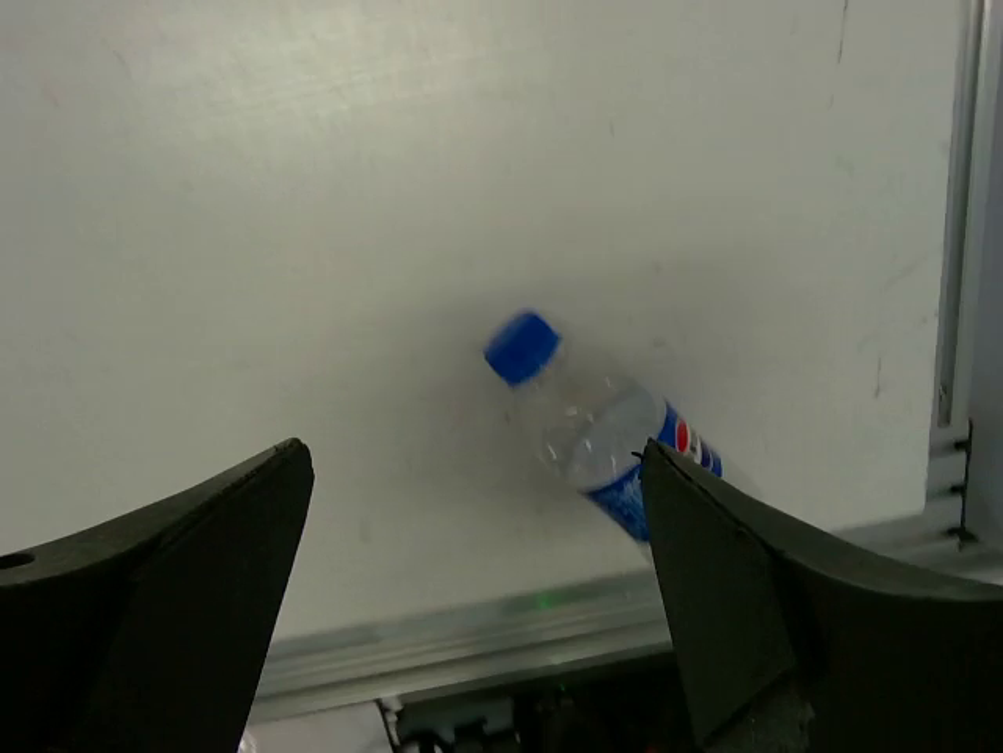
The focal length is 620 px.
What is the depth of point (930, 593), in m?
0.06
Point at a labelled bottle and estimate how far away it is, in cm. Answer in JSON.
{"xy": [586, 414], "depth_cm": 28.1}
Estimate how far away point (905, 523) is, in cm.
35.6
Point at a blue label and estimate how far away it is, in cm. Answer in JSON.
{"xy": [618, 498], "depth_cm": 26.8}
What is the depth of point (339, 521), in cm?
32.0
